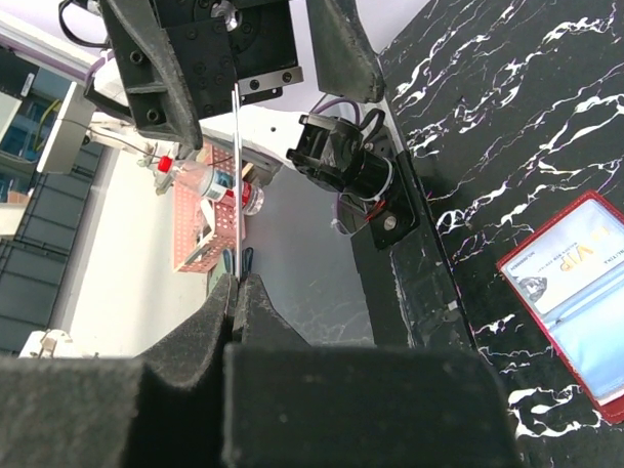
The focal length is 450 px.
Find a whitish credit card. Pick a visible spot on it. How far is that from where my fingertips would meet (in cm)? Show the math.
Where the fingertips would meet: pixel (239, 279), depth ≈ 14.9 cm
Whitish credit card: pixel (586, 245), depth ≈ 35.8 cm
Forward = object depth - fingertip depth = 35.8 - 14.9 = 20.9 cm
Right of the fingertips ≈ 27.1 cm
Down from the fingertips ≈ -0.3 cm
Distance = √(forward² + right² + down²) = √(20.9² + 27.1² + (-0.3)²) = 34.2 cm
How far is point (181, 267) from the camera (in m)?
1.012
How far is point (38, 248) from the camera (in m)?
2.335
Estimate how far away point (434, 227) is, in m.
0.526
